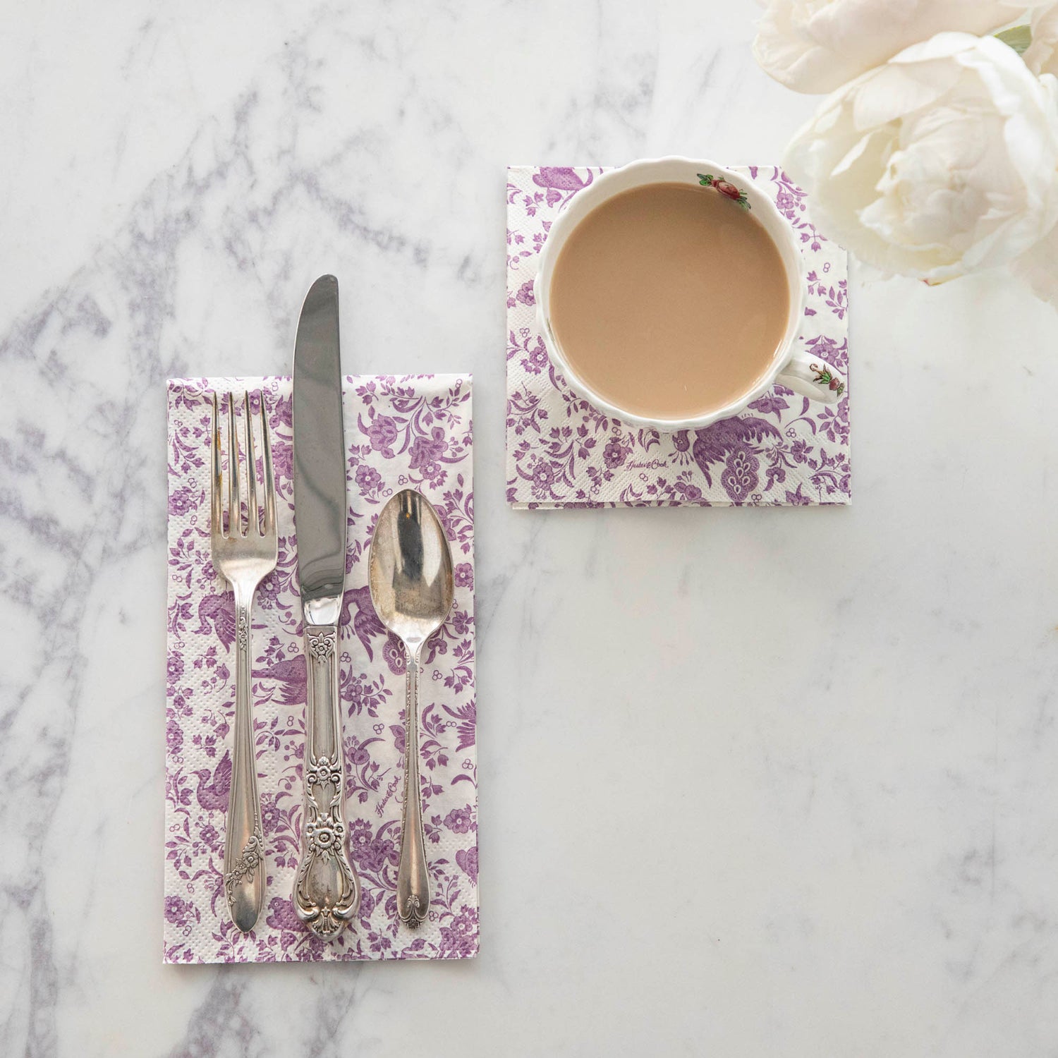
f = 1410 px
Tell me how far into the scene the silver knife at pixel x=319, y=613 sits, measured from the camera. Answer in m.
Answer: 0.511 meters
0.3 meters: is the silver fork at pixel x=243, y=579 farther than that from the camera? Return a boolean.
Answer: true
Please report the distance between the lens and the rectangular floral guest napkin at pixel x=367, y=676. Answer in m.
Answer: 0.520 meters
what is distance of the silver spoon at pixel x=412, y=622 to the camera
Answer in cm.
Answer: 51.4 centimeters
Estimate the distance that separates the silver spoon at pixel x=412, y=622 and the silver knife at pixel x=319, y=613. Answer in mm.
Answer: 34 millimeters
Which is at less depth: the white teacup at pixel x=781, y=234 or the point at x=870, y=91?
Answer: the point at x=870, y=91
